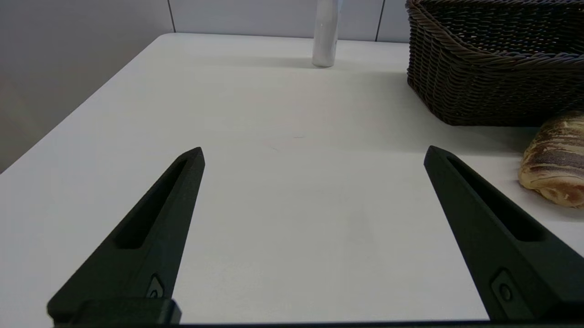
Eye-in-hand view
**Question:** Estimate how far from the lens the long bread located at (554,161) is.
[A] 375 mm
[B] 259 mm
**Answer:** B

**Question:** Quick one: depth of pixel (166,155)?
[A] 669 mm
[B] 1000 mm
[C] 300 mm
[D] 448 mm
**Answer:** C

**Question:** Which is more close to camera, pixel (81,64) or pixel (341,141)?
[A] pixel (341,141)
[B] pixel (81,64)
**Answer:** A

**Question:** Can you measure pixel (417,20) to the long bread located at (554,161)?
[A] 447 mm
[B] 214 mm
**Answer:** B

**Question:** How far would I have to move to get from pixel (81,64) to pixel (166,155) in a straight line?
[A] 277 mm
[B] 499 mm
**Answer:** B

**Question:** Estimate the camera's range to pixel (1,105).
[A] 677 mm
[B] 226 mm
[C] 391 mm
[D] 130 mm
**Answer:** A

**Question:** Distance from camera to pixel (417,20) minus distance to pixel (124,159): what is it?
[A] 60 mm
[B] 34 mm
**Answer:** A

